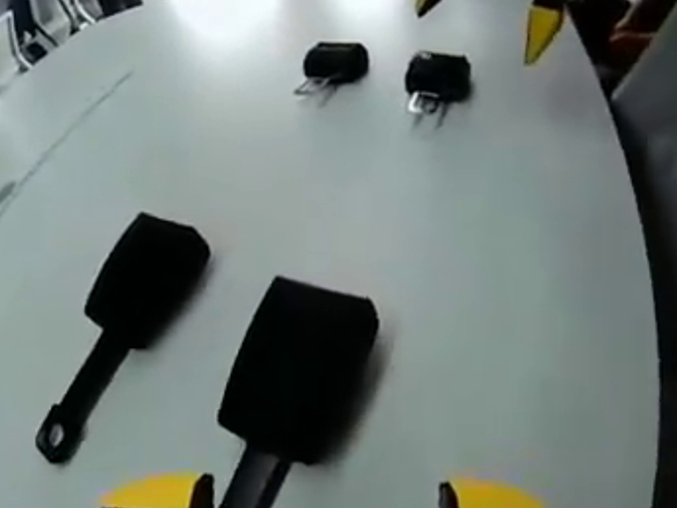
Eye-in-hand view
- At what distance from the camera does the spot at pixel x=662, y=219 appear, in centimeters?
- Looks like 22.5 cm.
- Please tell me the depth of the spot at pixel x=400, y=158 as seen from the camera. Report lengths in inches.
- I'd estimate 10.9 in.
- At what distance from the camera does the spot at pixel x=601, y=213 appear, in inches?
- About 8.9 in from the camera.
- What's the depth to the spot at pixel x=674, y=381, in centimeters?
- I'd estimate 16.8 cm.
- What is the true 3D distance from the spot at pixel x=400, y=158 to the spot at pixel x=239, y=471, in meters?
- Roughly 0.214 m.
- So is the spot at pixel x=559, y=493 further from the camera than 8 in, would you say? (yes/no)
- No
